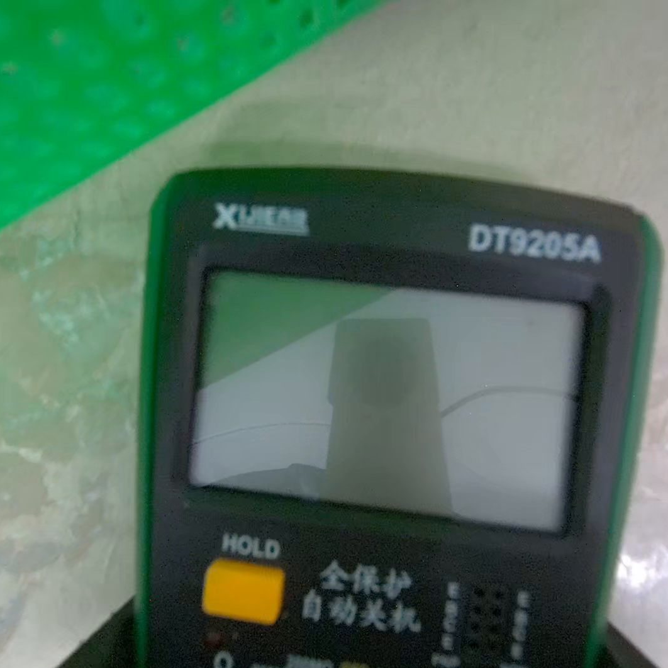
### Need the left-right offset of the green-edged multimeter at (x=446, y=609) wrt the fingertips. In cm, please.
right: 1.5

